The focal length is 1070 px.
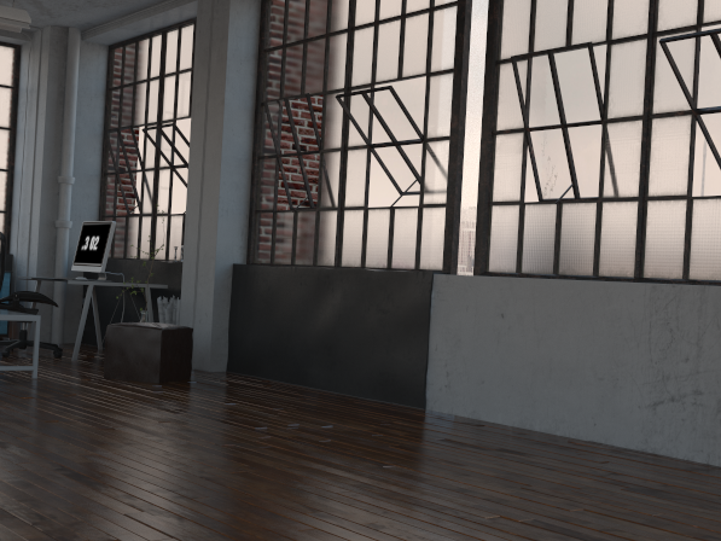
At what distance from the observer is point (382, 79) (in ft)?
25.4

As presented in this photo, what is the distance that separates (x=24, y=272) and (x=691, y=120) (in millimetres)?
7848

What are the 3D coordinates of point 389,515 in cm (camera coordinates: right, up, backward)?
(10, -85, -372)

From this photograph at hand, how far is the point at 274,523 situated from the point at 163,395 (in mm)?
3646

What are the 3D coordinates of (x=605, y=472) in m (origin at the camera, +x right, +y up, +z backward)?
(1.12, -0.92, -4.84)

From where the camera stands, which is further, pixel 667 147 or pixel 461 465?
pixel 667 147

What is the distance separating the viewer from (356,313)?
759 cm

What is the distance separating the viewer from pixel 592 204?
6.12 meters

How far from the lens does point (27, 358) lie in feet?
30.3

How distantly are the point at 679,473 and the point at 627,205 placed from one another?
5.40ft

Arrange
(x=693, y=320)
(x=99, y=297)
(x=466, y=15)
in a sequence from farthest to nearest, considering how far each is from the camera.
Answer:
(x=99, y=297), (x=466, y=15), (x=693, y=320)

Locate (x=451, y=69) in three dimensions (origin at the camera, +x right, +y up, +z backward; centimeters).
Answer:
(61, 134, -714)

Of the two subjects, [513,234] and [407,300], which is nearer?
[513,234]

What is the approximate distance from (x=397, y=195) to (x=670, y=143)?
3580 cm

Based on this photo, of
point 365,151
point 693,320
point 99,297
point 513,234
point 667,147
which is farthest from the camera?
point 99,297

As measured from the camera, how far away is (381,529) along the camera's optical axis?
11.4 feet

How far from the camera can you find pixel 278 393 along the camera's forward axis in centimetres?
750

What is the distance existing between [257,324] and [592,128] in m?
3.50

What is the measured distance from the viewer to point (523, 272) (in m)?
6.53

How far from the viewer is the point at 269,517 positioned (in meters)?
3.60

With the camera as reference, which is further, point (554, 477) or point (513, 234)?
point (513, 234)

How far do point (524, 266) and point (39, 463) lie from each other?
10.7 feet

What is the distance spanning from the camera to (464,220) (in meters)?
40.9
